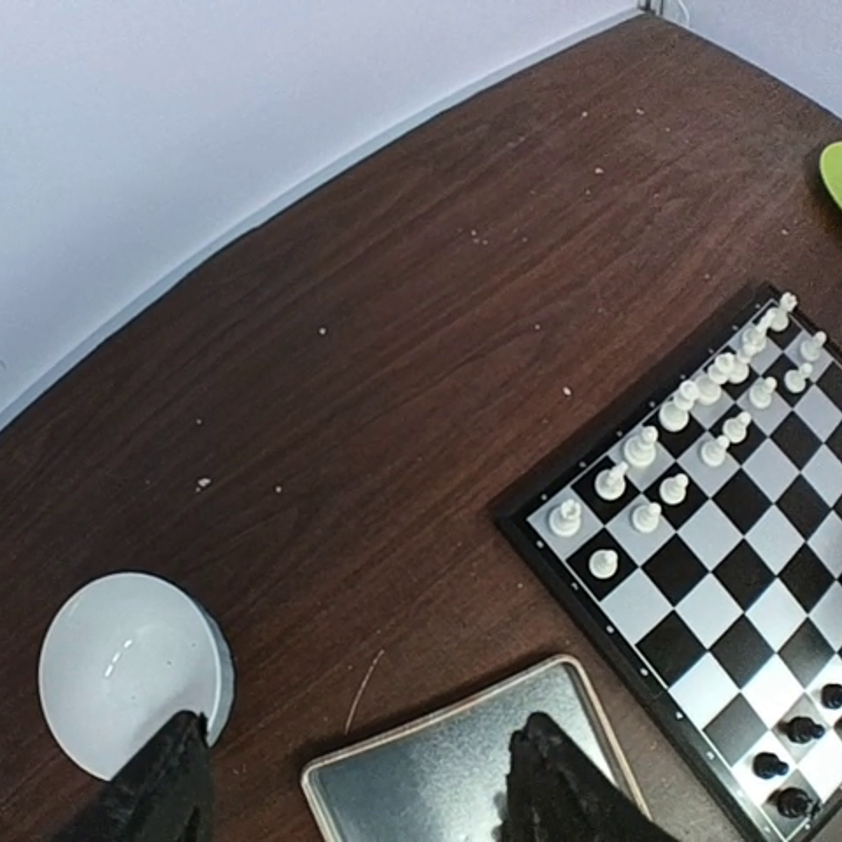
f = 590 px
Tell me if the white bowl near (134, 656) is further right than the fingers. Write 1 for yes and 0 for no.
0
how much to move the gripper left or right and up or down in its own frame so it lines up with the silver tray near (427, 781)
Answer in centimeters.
You'd move 3.8 cm right and 20.9 cm down.
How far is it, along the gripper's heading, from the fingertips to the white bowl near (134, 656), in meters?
Approx. 0.180 m.
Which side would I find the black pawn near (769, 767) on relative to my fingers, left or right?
Right, that's it.
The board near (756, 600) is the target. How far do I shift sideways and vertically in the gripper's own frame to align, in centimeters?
To center the board near (756, 600) on the tool axis, the gripper moves 22.9 cm right and 11.3 cm down.
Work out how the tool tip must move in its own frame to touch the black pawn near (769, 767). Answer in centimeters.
The gripper should go 22.6 cm right, 17.5 cm down and 7.9 cm forward.
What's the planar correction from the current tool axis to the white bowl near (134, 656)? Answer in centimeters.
It's 13.8 cm left and 17.1 cm down.
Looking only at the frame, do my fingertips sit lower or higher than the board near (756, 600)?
The fingertips are lower in the frame.
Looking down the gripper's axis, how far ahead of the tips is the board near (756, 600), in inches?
6.1 in forward.
